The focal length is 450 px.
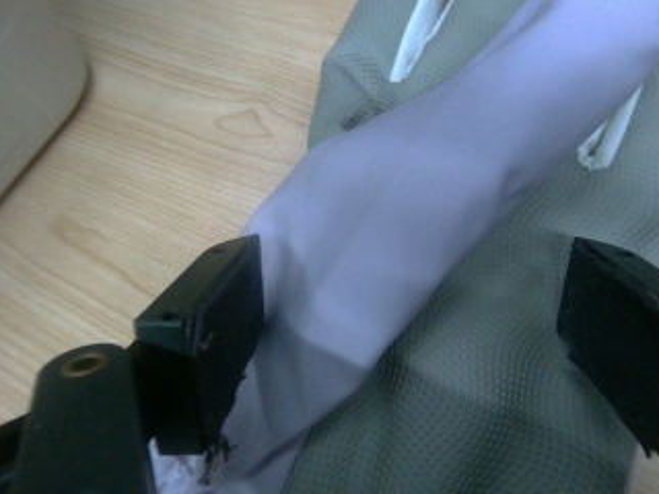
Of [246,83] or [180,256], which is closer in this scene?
[180,256]

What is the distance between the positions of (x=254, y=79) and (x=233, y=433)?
4.79 inches

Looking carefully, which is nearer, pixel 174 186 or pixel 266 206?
pixel 266 206

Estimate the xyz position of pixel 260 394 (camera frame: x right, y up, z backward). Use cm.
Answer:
(-1.4, -3.0, -9.4)

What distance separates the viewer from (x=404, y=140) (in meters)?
0.082

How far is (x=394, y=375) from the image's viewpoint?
0.094 m

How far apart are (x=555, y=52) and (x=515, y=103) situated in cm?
1.0

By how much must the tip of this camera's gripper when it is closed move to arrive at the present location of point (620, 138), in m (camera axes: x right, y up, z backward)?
(0.060, 0.036, -0.003)

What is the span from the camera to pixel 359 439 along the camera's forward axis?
93 millimetres

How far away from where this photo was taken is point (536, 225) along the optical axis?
3.98 inches

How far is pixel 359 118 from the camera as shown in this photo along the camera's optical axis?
0.414ft

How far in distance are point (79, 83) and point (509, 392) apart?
0.171m

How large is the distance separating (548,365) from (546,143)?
0.150 ft

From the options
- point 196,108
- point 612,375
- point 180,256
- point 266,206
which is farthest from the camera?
point 196,108

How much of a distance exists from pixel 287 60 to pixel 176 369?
0.429 ft

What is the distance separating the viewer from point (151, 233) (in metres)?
0.146

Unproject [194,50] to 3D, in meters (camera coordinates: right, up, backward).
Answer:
(-0.051, 0.075, -0.174)

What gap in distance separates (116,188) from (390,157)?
0.109 meters

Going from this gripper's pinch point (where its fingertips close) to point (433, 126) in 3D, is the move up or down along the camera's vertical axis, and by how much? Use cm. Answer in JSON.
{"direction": "up", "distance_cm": 2.8}

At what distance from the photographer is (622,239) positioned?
3.74 inches

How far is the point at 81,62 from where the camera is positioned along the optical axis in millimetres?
166

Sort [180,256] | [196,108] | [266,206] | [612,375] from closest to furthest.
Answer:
[612,375] < [266,206] < [180,256] < [196,108]

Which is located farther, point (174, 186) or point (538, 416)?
point (174, 186)

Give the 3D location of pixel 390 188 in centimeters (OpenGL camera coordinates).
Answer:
(1.1, 1.1, -8.1)

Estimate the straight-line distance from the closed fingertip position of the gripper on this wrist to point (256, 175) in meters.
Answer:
0.063

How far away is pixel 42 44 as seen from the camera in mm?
149

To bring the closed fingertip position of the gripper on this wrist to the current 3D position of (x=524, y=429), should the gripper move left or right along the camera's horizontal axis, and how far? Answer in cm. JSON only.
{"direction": "right", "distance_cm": 2.0}
